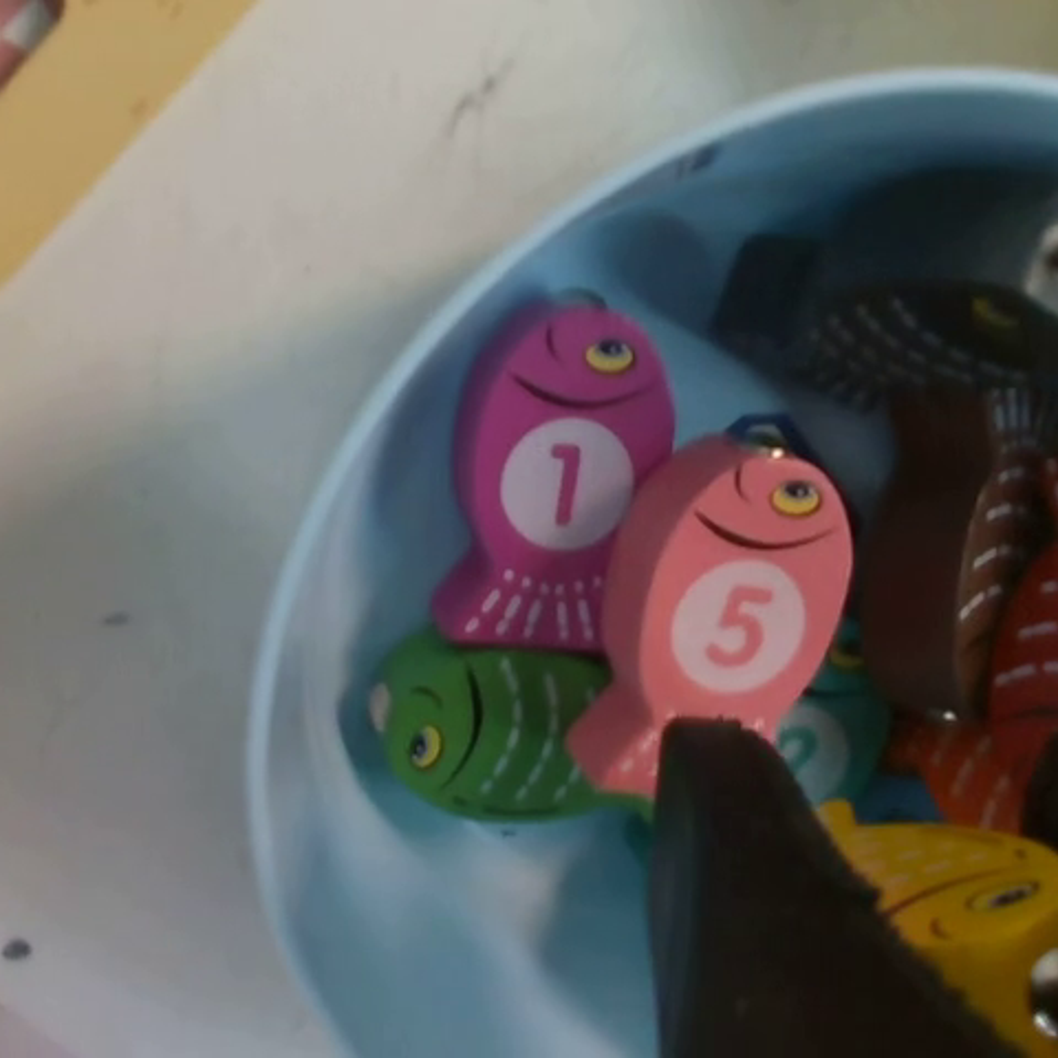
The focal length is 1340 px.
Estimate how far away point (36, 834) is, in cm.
17.5
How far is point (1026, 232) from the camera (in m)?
0.121
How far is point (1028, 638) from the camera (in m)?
0.132
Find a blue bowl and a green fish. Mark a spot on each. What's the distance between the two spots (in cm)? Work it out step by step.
Blue bowl: at (497, 948), depth ≈ 16.2 cm
Green fish: at (472, 721), depth ≈ 14.5 cm
Gap in the image plane ≈ 3.0 cm
Depth gap = 16.2 - 14.5 = 1.7 cm
Distance = sqrt(gap in the image plane^2 + depth gap^2) = sqrt(3.0^2 + 1.7^2) = 3.4 cm
